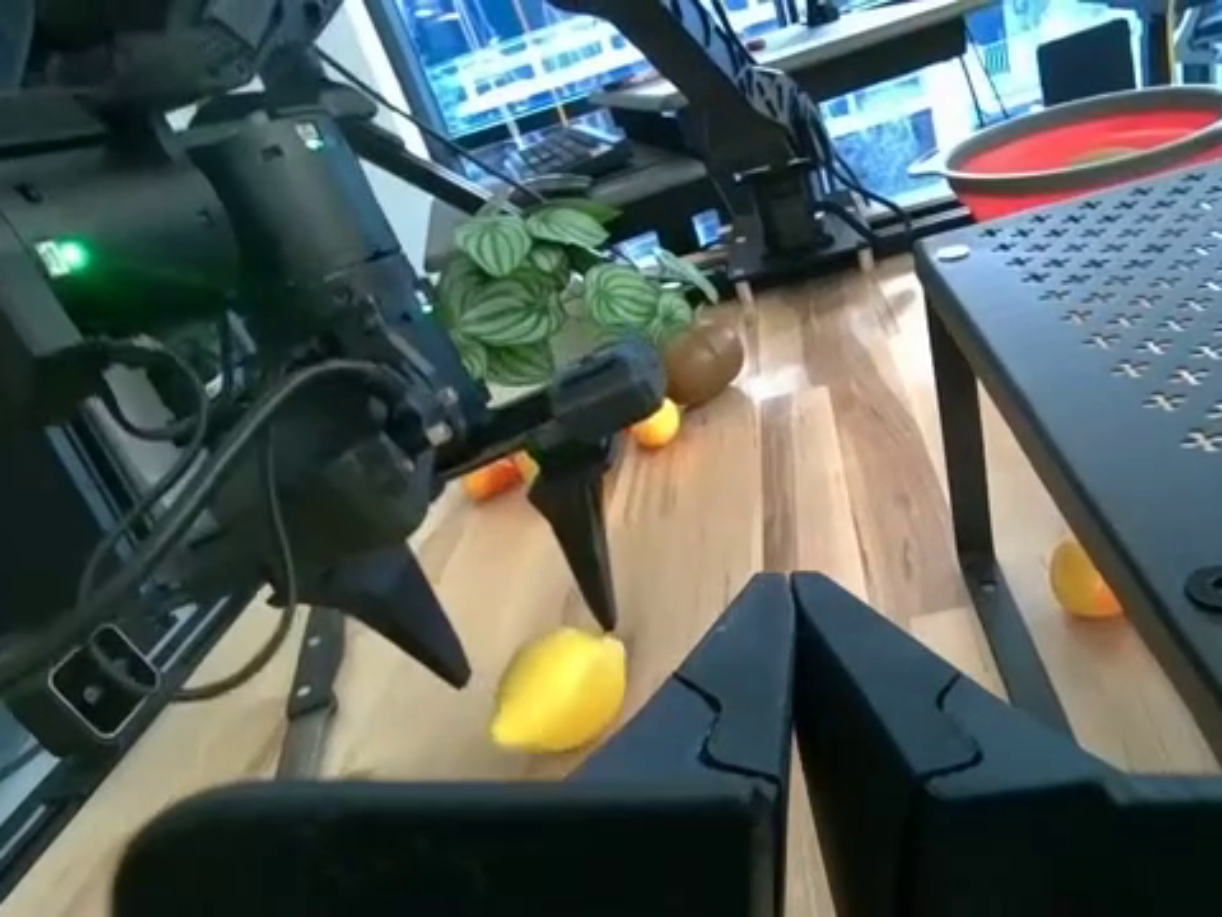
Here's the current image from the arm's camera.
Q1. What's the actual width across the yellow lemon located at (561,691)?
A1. 4.6 centimetres, roughly.

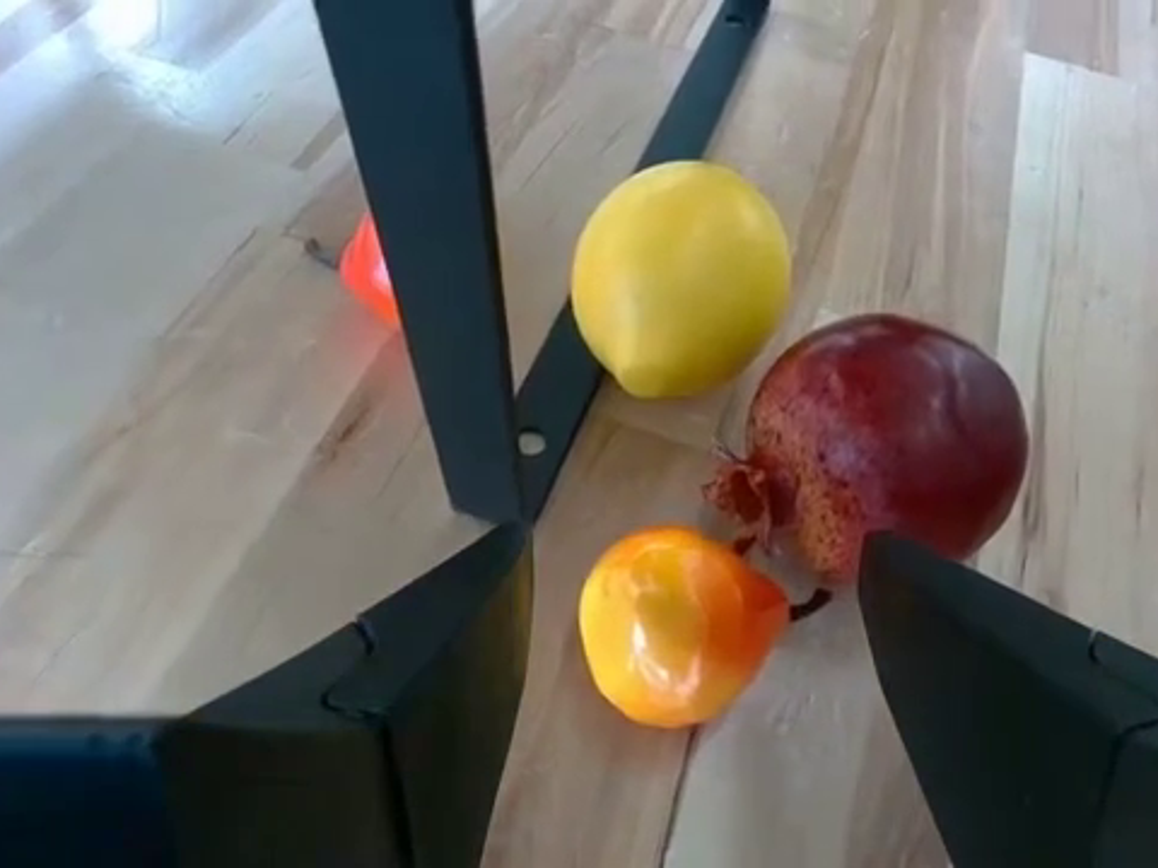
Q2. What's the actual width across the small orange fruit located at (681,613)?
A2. 3.2 centimetres, roughly.

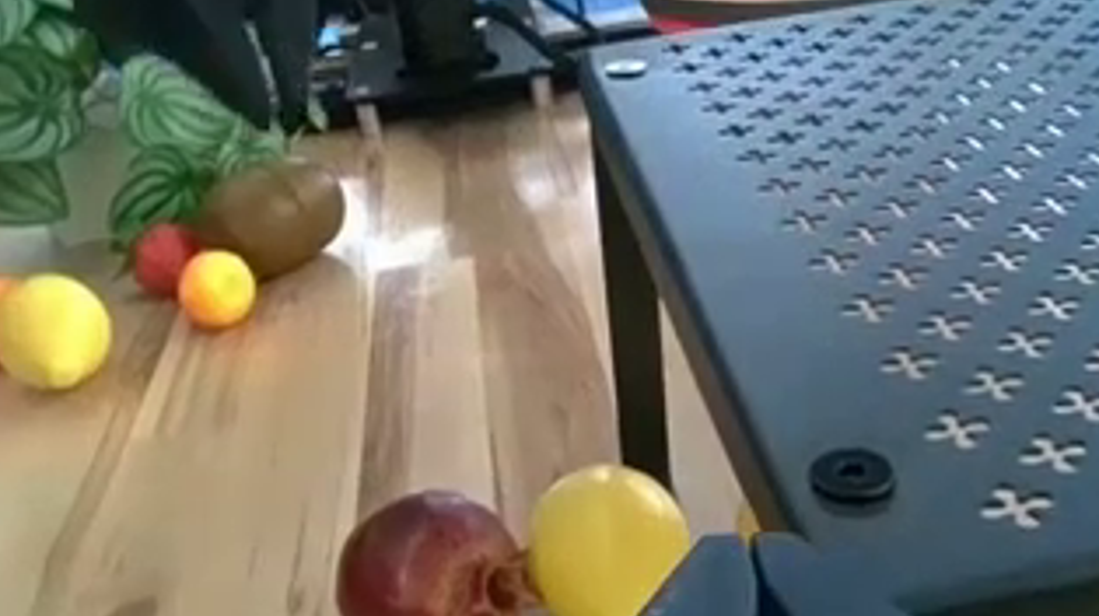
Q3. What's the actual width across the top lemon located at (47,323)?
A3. 4.5 centimetres, roughly.

